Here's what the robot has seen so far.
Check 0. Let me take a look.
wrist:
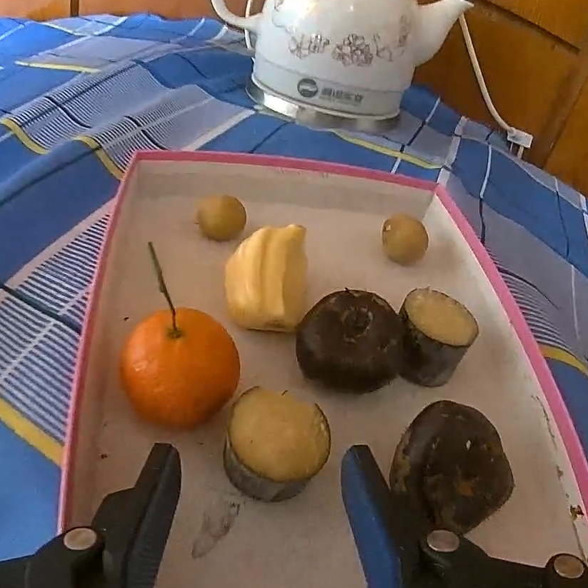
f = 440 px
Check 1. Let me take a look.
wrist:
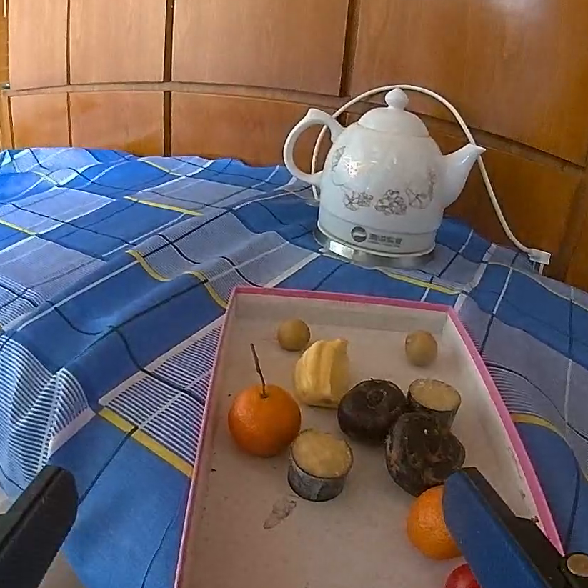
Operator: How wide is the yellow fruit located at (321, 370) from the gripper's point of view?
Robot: Approximately 3.8cm.
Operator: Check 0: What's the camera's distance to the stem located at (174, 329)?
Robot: 13.7cm, roughly.
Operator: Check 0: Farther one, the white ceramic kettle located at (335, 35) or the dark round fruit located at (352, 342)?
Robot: The white ceramic kettle is the more distant one.
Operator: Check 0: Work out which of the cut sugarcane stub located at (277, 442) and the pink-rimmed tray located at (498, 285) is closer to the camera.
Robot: The cut sugarcane stub is the nearer one.
